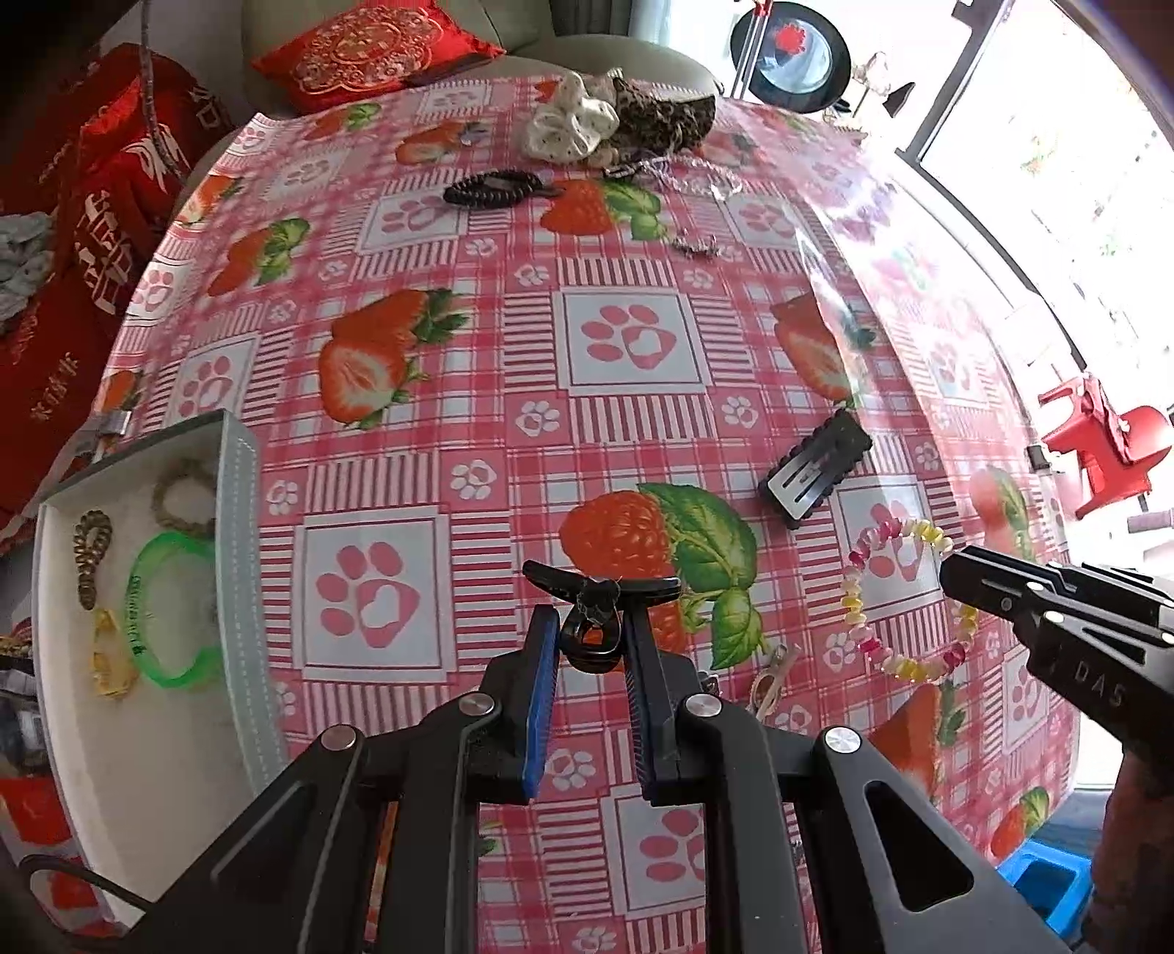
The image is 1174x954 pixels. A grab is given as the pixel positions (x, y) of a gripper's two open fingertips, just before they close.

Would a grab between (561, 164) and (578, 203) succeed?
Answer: No

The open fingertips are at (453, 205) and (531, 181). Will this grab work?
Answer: No

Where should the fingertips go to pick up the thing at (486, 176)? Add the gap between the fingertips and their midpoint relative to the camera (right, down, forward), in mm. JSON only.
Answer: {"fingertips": [[434, 208], [548, 180]], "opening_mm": 84, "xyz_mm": [-69, -213, 254]}

